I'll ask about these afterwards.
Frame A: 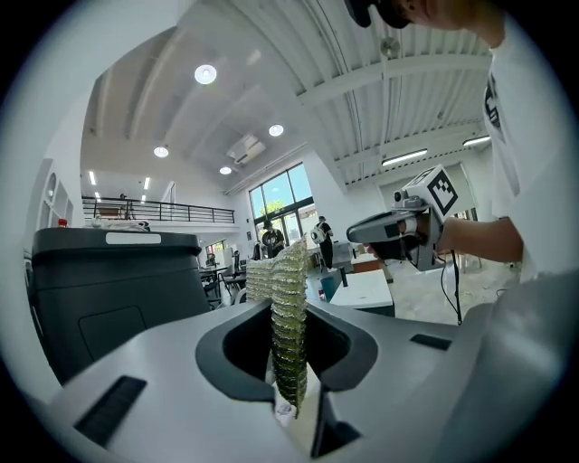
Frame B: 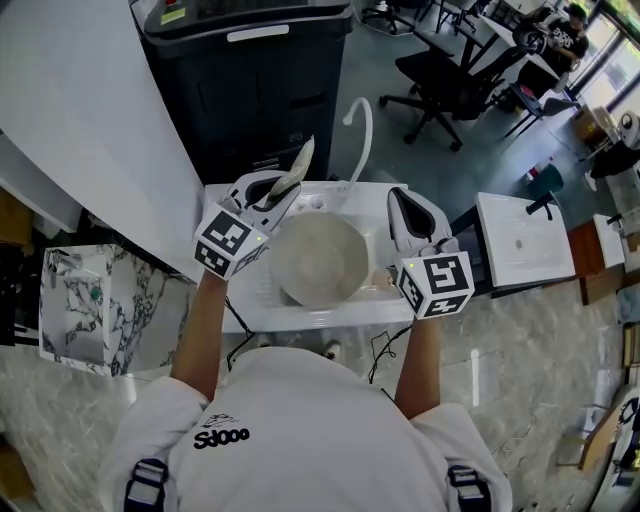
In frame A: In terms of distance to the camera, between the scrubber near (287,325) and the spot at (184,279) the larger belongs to the spot at (184,279).
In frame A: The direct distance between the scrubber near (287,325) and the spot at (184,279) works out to 0.41 metres.
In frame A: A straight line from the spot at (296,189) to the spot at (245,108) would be 3.43 metres long.
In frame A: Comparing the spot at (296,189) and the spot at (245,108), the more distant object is the spot at (296,189).
